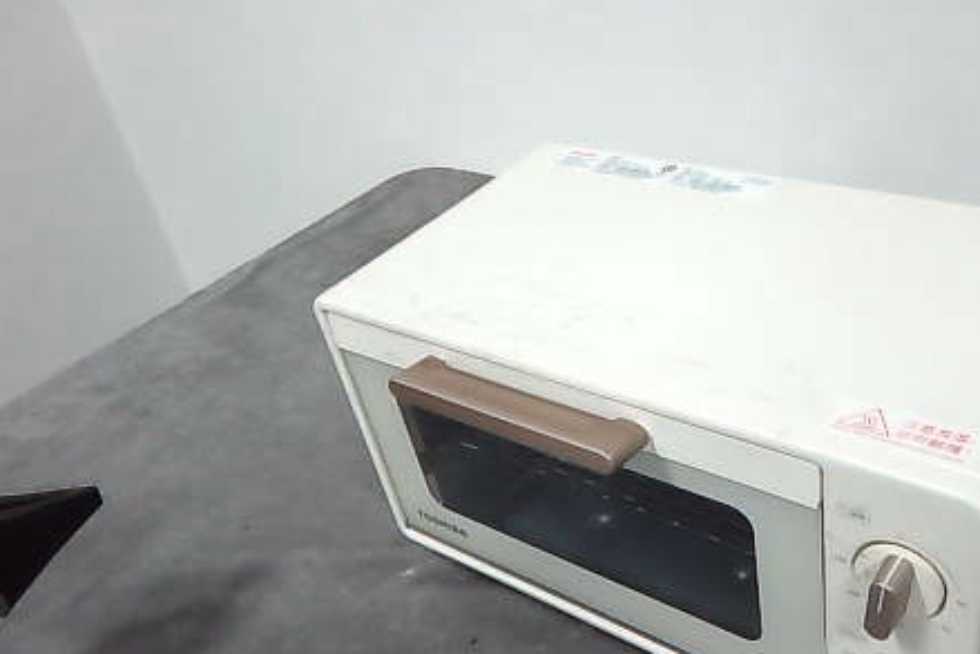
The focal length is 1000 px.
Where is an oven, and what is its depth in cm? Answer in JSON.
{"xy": [746, 438], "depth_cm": 39.7}
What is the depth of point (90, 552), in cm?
72.2
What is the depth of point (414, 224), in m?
1.06
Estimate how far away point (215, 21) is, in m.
1.25
